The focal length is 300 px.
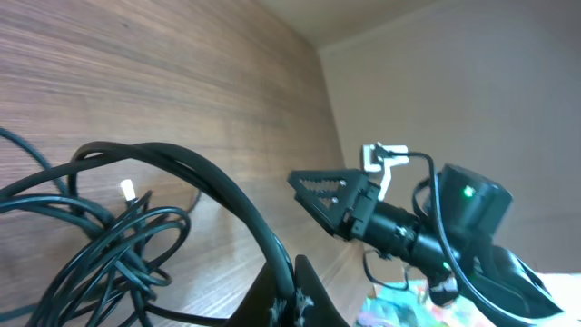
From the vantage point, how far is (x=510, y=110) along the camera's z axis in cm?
75.9

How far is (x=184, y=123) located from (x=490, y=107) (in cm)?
78.6

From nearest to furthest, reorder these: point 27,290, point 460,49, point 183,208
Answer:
point 27,290, point 183,208, point 460,49

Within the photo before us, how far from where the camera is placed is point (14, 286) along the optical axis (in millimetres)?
204

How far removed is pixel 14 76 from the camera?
0.229m

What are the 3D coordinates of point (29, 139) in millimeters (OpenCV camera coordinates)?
(-206, -20, 229)

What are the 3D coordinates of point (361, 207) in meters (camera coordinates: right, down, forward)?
(0.075, 0.046, 0.314)

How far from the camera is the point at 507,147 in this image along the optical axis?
76.6cm

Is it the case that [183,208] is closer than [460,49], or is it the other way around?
[183,208]

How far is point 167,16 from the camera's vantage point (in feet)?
1.282

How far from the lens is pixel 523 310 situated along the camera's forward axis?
0.274 m

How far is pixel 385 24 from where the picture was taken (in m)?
0.874

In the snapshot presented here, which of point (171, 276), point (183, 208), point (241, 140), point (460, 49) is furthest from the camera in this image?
point (460, 49)

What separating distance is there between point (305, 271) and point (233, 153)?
0.389m

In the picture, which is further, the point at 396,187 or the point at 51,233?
the point at 396,187

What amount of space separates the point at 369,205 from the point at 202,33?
0.356 meters

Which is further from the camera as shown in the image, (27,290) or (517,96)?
(517,96)

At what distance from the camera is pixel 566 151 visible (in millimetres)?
718

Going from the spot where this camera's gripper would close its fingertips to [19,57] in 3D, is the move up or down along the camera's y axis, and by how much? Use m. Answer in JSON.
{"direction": "up", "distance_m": 0.120}

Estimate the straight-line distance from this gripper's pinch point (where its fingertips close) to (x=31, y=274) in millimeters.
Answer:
227

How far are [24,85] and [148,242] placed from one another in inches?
6.66

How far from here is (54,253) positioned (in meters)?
0.227

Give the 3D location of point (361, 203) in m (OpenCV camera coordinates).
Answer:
(0.075, 0.041, 0.314)

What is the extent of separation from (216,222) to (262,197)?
0.403ft

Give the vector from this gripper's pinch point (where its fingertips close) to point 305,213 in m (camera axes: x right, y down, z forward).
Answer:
(0.031, 0.071, 0.529)

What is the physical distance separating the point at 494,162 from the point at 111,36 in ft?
2.889

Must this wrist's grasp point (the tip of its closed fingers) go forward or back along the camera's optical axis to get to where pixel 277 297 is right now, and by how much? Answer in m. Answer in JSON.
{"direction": "back", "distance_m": 0.028}
